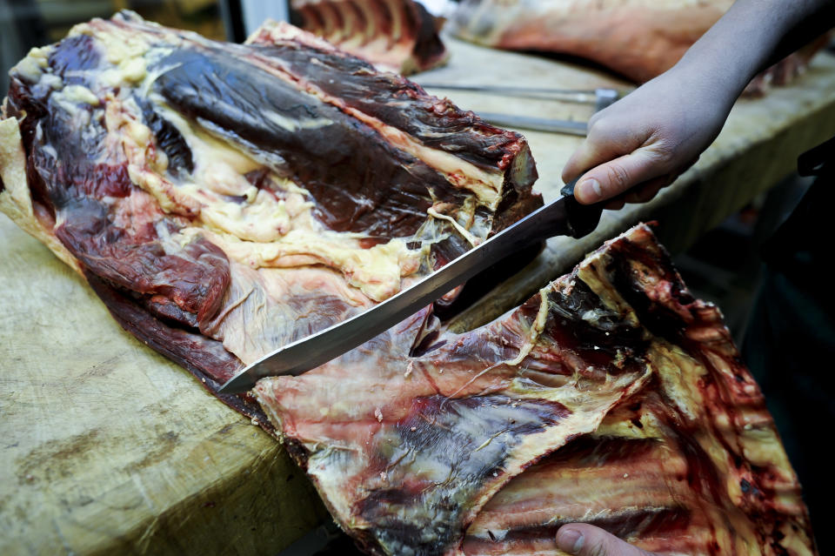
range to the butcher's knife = 481 mm
